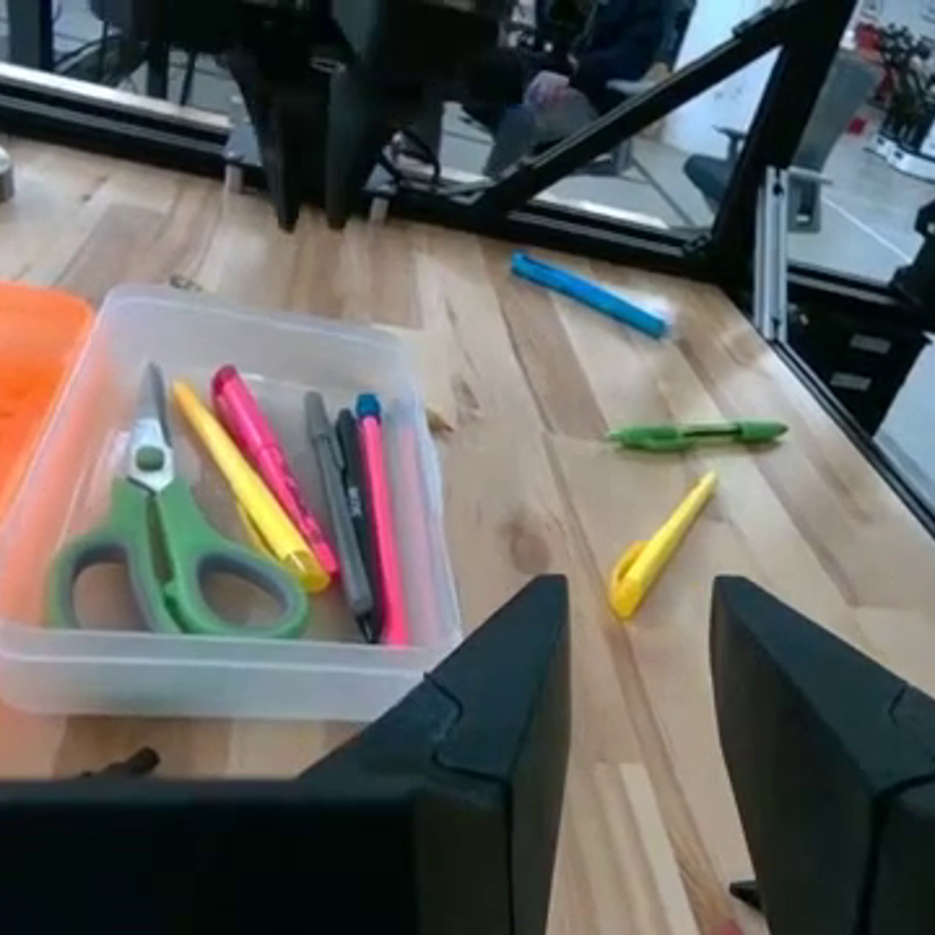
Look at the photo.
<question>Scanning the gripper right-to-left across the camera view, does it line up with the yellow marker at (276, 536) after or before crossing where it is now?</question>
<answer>after</answer>
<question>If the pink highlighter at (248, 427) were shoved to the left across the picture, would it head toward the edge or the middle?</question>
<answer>the edge</answer>
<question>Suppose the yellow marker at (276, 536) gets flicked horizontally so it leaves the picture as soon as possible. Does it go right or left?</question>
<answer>left</answer>
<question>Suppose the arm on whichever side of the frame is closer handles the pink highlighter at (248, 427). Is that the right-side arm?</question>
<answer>no</answer>
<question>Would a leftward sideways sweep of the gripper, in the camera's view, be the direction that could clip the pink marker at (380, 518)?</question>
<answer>yes</answer>
